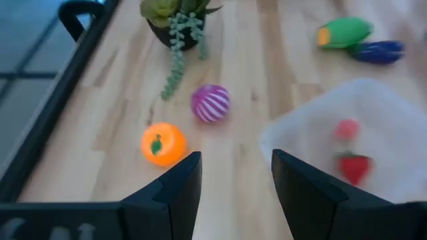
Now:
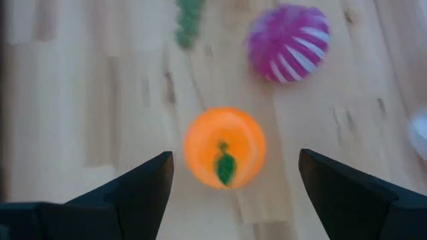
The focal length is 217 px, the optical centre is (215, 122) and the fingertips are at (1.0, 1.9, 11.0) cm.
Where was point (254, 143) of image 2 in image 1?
[173, 139]
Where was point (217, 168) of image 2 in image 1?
[152, 146]
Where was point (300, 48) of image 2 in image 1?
[209, 102]
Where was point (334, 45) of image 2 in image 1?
[242, 110]
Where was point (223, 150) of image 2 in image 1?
[157, 138]
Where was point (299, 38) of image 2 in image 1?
[208, 97]
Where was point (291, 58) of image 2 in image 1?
[205, 106]
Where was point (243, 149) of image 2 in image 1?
[167, 139]
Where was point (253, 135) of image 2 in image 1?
[174, 135]
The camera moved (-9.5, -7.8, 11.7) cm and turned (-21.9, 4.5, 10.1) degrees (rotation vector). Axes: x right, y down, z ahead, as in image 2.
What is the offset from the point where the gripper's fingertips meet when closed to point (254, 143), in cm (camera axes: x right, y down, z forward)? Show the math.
Match in image 1: (173, 139)
Lens distortion: small
Without the rotation = (173, 139) rotated by (21.9, -4.5, -10.1) degrees = (149, 63)
Disparity in x = 149 - 254 = -105 px
Pixels from centre = 149 - 215 = -66 px
Depth = (focal length * move right - pixels from centre * move ahead) / disparity = (217 * (-9.5) - (-66) * 11.7) / (-105) = (-2061.5 - (-772.2)) / (-105) = -1289.3 / (-105) = 12.3 cm
Right of the camera = (x - centre x) * depth / focal length = (254 - 215) * 12.3 / 217 = 2.2 cm
Down from the camera = (y - centre y) * depth / focal length = (143 - 122) * 12.3 / 217 = 1.2 cm
Offset = (right, down, depth) - fingertips = (2.2, 1.2, 12.3) - (1.0, 1.9, 11.0) = (1.2, -0.7, 1.3) cm
Between the fingers? no
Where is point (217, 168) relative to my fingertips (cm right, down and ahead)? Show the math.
Match in image 1: (152, 146)
Lens distortion: small
Without the rotation = (152, 146) rotated by (21.9, -4.5, -10.1) degrees = (129, 74)
Disparity in y = 74 - 168 = -94 px
Pixels from centre = 74 - 122 = -48 px
Depth = (focal length * move down - pixels from centre * move ahead) / disparity = (217 * (-7.8) - (-48) * 11.7) / (-94) = (-1692.6 - (-561.6)) / (-94) = -1131 / (-94) = 12.0 cm
Right of the camera = (x - centre x) * depth / focal length = (217 - 215) * 12.0 / 217 = 0.1 cm
Down from the camera = (y - centre y) * depth / focal length = (168 - 122) * 12.0 / 217 = 2.5 cm
Offset = (right, down, depth) - fingertips = (0.1, 2.5, 12.0) - (1.0, 1.9, 11.0) = (-0.9, 0.6, 1.0) cm
Between the fingers? maybe
